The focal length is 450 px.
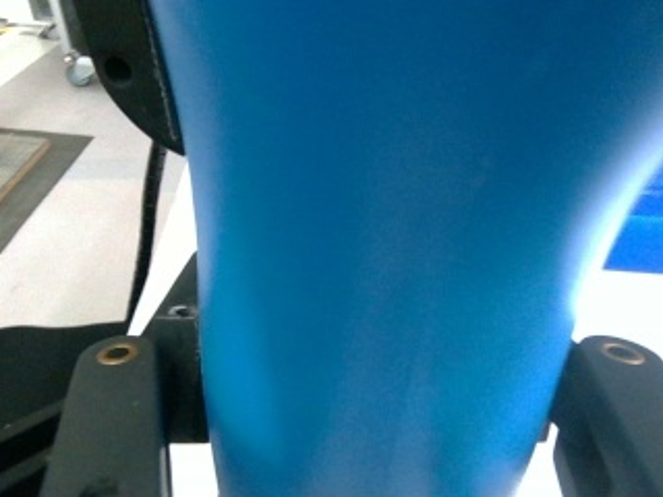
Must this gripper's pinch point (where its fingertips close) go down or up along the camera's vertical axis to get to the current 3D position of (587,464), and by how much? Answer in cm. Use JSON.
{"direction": "down", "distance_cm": 2.5}

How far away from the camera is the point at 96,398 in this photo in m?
0.060

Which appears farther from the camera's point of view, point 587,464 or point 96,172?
point 96,172

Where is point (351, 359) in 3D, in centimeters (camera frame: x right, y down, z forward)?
(0.2, 1.3, 5.4)

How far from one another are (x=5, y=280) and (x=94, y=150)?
0.603 m

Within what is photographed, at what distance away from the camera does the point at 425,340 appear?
52 mm

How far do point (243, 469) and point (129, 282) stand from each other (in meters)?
1.090

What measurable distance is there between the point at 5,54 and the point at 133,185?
1.308 metres

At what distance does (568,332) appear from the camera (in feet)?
0.200

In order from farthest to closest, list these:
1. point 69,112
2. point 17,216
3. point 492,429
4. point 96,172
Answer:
point 69,112 > point 96,172 > point 17,216 > point 492,429

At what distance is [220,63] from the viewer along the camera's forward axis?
1.55 inches

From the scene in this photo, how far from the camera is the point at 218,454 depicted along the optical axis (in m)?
0.074

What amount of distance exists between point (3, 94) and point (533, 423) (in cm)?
218.8

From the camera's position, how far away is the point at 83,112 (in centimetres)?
163.5

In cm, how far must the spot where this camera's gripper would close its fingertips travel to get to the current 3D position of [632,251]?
23.6

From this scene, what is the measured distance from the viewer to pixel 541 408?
68mm

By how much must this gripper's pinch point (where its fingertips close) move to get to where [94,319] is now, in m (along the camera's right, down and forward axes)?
(-0.529, 0.153, 0.852)

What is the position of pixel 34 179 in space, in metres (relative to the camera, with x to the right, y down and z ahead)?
(-0.903, -0.211, 1.299)

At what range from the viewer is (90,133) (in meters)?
1.524

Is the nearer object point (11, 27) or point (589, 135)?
point (589, 135)

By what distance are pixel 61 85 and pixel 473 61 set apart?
2181mm

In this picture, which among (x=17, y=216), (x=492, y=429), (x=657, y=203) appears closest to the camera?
(x=492, y=429)

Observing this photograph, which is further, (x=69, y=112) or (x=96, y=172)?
(x=69, y=112)

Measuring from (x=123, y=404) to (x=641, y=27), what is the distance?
0.069 metres

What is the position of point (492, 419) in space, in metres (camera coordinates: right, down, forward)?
(0.022, 0.023, 0.062)

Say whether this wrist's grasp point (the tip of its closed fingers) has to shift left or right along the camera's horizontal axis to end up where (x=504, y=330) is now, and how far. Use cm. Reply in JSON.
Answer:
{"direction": "right", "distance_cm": 1.9}

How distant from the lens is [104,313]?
980 mm
